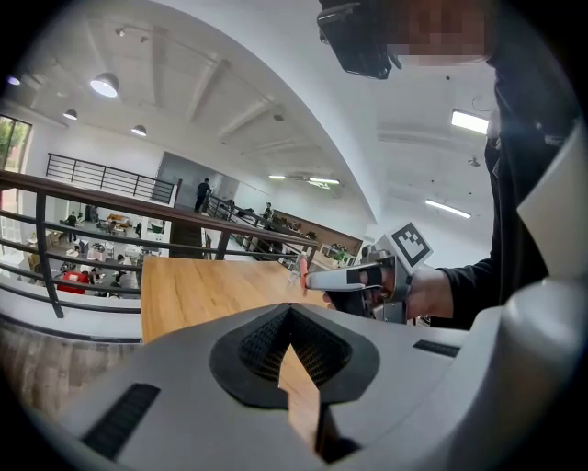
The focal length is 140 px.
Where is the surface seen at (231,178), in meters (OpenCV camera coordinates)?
(-2.567, -2.478, 5.423)

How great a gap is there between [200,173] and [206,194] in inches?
34.65

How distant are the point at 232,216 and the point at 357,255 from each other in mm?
4101

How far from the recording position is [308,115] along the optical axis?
3.080ft

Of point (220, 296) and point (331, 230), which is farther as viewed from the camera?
point (331, 230)

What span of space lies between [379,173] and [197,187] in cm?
615.1

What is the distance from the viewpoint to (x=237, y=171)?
17.737 feet

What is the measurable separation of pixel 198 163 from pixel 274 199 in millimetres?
3562

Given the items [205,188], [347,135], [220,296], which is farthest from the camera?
[205,188]

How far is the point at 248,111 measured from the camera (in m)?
2.814

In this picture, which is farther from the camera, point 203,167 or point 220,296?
point 203,167

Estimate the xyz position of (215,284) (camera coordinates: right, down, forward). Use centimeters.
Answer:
(-35.8, 22.7, 59.1)

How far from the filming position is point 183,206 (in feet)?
15.196

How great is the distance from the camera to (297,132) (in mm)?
3108

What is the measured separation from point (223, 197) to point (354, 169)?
539.8 cm

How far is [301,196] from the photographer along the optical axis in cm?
585.8

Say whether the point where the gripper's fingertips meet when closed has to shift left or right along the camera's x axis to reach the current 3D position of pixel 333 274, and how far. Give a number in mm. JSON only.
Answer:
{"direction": "right", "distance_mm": 43}

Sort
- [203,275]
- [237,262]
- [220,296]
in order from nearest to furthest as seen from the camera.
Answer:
[220,296]
[203,275]
[237,262]

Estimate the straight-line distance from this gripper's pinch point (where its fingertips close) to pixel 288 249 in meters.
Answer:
2.217

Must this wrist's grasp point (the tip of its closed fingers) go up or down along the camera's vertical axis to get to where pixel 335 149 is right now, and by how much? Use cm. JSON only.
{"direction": "up", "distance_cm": 98.3}

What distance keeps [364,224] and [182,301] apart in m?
4.949

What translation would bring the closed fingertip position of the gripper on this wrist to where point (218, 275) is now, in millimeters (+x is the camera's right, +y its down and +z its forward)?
(-393, 151, 561)

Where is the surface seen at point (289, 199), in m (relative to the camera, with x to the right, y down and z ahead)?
(-0.058, -1.687, 6.089)

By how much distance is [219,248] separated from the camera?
0.932 metres

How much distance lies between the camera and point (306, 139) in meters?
3.245

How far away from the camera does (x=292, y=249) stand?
210.7cm
